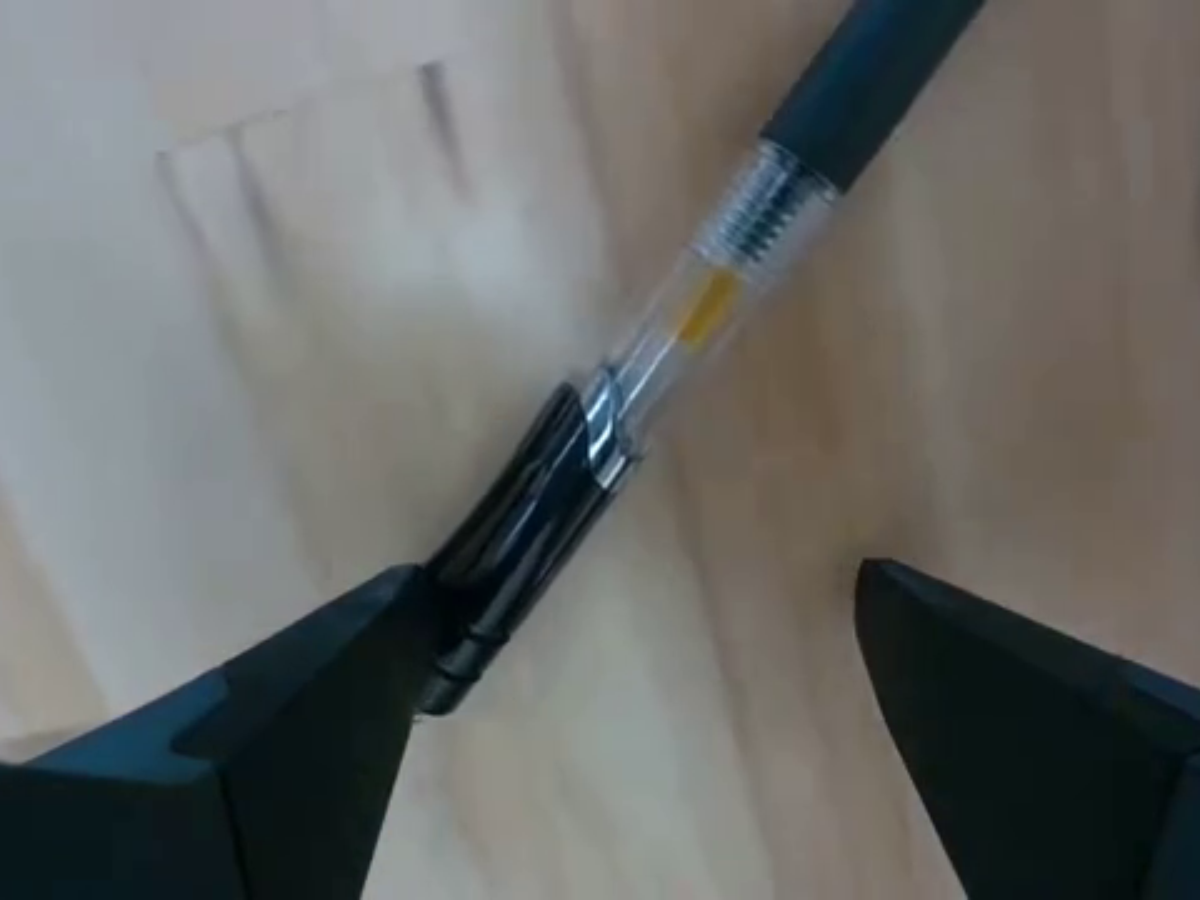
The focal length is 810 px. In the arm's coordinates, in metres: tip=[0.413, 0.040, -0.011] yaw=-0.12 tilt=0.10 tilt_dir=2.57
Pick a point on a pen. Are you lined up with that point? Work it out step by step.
Pen: pixel (626, 411)
Where the gripper would land: (635, 599)
Offset right in the image ≈ -0.001 m
Offset up in the image ≈ 0.029 m
Image right, in the arm's axes = (cos(yaw), sin(yaw)) = (cos(-0.12), sin(-0.12)) = (0.993, -0.120)
Image up, in the arm's axes = (-sin(yaw), cos(yaw)) = (0.120, 0.993)
Move = offset right × image right + offset up × image up = -0.001 × (0.993, -0.120) + 0.029 × (0.120, 0.993) = (0.002, 0.029) m
Target = tip + move = (0.413, 0.040) + (0.002, 0.029) = (0.415, 0.069) m
Length of the move = √(0.002² + 0.029²) = 0.029 m
Lined up (within 0.02 m)? 0.029 ≥ 0.02, so no
